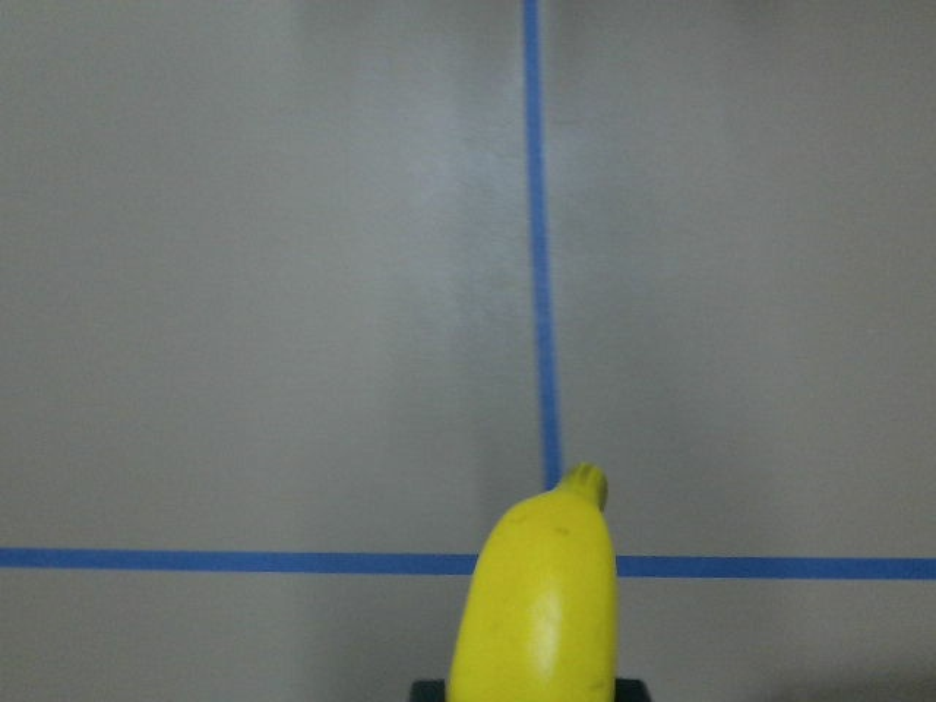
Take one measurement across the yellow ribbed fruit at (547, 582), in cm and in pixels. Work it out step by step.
Actual size ≈ 3.3 cm
Endpoints: (471, 582), (616, 582)
Apparent size = 616 - 471 = 145 px
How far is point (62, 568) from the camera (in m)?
0.374
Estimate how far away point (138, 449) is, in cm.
38.9
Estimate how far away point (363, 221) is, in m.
0.418
